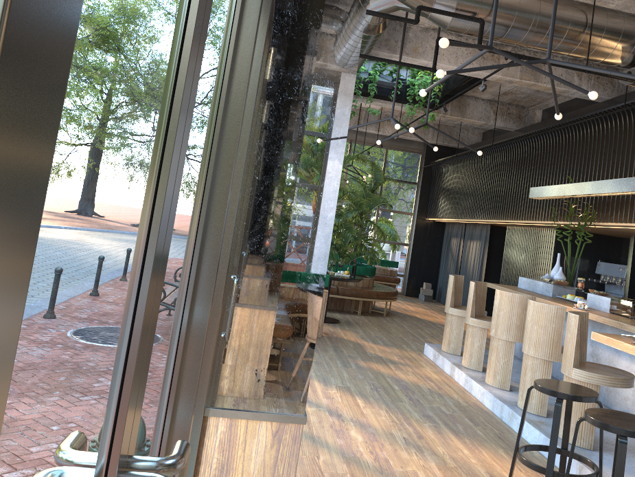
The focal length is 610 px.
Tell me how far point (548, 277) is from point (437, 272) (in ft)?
27.0

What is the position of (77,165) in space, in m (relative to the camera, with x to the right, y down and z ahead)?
(-0.19, -0.06, 0.49)

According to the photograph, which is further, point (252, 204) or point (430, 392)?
point (430, 392)

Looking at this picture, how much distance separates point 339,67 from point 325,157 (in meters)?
0.37

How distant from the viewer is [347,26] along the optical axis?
95.7 inches

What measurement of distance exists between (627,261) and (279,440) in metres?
8.88

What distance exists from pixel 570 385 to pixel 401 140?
40.1 feet

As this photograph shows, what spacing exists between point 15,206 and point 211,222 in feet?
4.61

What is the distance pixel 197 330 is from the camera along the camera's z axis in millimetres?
1636

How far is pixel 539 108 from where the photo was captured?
38.5 feet

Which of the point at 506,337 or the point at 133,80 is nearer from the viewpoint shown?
the point at 133,80

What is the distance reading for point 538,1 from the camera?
17.6ft

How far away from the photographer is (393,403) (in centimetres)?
570

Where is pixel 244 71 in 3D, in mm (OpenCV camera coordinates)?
(-196, -443, 1618)

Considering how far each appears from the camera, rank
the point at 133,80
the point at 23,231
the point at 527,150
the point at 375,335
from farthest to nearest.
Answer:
the point at 527,150
the point at 375,335
the point at 133,80
the point at 23,231

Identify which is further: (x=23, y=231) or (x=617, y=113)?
(x=617, y=113)

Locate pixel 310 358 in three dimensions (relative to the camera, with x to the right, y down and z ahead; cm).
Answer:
(-2, 47, 247)

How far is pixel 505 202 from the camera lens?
1070cm

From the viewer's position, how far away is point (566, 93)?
8632mm

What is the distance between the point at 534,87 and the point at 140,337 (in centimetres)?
877

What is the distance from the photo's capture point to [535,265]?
10.3m

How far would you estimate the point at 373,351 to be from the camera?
8008mm

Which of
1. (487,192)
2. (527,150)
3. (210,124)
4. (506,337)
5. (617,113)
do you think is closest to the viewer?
(210,124)
